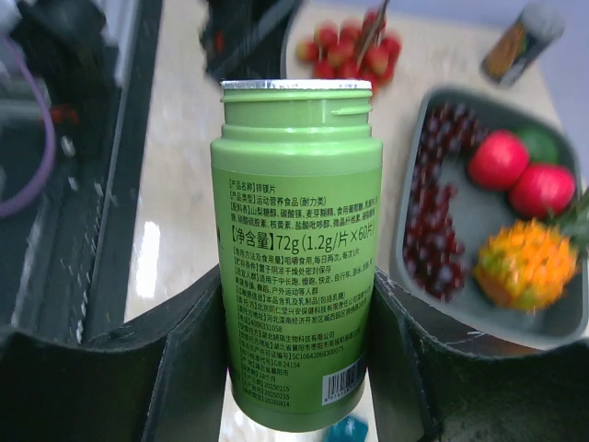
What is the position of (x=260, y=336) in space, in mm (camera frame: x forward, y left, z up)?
(102, 12, -31)

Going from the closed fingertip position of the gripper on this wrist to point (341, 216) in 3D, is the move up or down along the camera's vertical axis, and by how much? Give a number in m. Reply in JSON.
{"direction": "up", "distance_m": 0.020}

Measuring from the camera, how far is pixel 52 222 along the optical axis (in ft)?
1.349

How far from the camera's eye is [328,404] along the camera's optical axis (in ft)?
0.363

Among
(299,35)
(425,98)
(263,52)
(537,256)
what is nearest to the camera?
(263,52)

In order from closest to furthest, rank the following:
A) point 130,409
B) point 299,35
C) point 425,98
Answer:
point 130,409
point 425,98
point 299,35

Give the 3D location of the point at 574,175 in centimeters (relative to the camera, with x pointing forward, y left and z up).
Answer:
(52.1, -39.8, 7.5)

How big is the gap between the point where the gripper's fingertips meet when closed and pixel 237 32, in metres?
0.209

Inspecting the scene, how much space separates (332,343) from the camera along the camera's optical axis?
103 mm

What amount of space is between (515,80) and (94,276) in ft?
2.421

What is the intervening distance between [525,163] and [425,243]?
202mm

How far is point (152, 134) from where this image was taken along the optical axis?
0.485 meters

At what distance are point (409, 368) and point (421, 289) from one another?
1.226 ft

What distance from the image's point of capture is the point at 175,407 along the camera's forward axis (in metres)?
0.074

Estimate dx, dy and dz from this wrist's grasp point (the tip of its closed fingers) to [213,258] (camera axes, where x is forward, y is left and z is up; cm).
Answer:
(28.7, 10.4, -2.0)

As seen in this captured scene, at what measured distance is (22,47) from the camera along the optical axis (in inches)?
14.45

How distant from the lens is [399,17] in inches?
26.74

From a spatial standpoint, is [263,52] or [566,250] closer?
[263,52]

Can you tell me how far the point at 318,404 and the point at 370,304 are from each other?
0.112 ft

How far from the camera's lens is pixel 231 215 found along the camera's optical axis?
0.096 m

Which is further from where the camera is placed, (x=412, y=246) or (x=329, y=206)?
(x=412, y=246)

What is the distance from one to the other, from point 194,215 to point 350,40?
34.9cm

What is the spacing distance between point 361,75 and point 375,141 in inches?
19.76

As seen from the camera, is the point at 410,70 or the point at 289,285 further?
the point at 410,70

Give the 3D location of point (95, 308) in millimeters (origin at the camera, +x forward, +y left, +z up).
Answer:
(392, 226, -89)

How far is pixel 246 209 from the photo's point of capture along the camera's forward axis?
0.092 m

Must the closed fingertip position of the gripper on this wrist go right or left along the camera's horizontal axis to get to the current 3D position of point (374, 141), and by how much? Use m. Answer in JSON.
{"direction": "right", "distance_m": 0.021}
